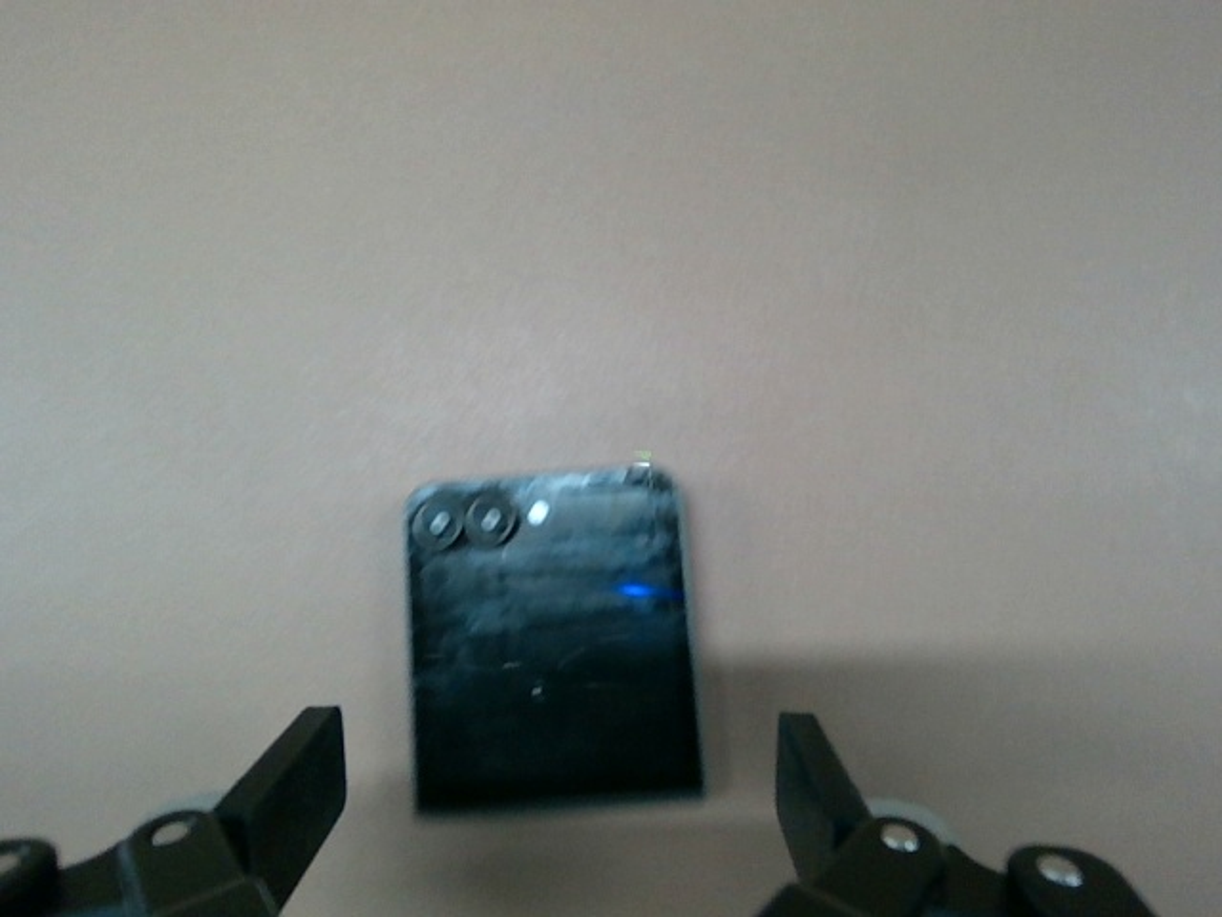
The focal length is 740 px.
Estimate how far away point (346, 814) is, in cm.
19.6
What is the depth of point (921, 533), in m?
0.198
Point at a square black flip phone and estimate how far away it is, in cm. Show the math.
Position in the image: (554, 679)
Edges: (536, 476), (560, 800)
Apparent span = √((560 - 536)² + (800 - 476)²) = 325 px
Physical span ≈ 8.2 cm
Depth = focal length · physical span / apparent span = 740 · 8.2 / 325 = 18.7 cm
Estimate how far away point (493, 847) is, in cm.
19.3
